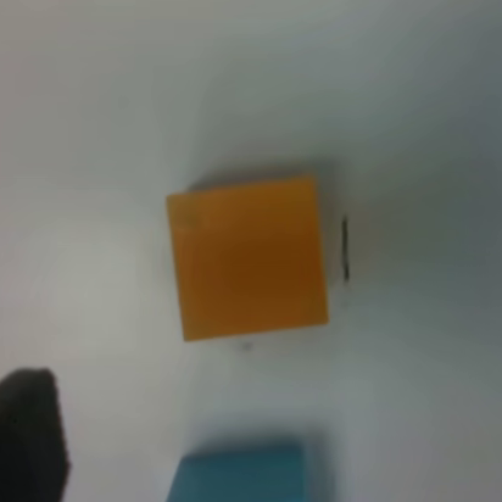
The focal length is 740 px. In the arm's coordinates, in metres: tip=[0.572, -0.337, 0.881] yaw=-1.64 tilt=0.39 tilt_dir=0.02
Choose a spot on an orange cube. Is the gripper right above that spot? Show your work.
Orange cube: pixel (251, 257)
Going straight down, the gripper lands at: (303, 321)
Error right in the picture ≈ -0.013 m
Error up in the picture ≈ 0.017 m
Picture right, in the arm's axes = (cos(yaw), sin(yaw)) = (cos(-1.64), sin(-1.64)) = (-0.069, -0.998)
Picture up, in the arm's axes = (-sin(yaw), cos(yaw)) = (0.998, -0.069)
Move = error right × picture right + error up × picture up = -0.013 × (-0.069, -0.998) + 0.017 × (0.998, -0.069) = (0.018, 0.012) m
Target = tip + move = (0.572, -0.337) + (0.018, 0.012) = (0.590, -0.325) m
Distance to move = √(0.018² + 0.012²) = 0.022 m
Lined up (within 0.02 m)? 0.022 ≥ 0.02, so no
